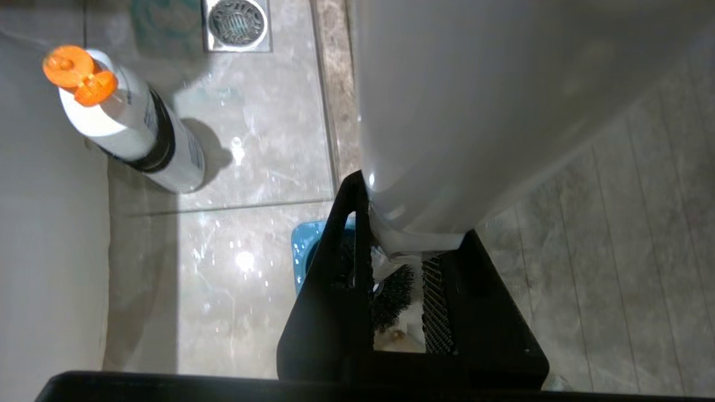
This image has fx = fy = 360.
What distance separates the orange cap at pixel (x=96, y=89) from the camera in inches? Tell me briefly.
Along the camera's viewing axis, the orange cap at pixel (x=96, y=89) is 9.5 inches out.
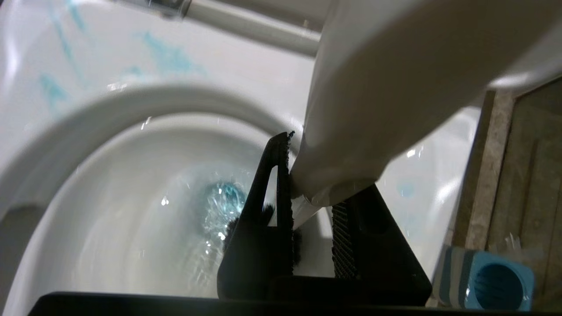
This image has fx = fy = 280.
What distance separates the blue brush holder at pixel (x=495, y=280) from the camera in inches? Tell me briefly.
Along the camera's viewing axis, the blue brush holder at pixel (x=495, y=280) is 18.3 inches out.
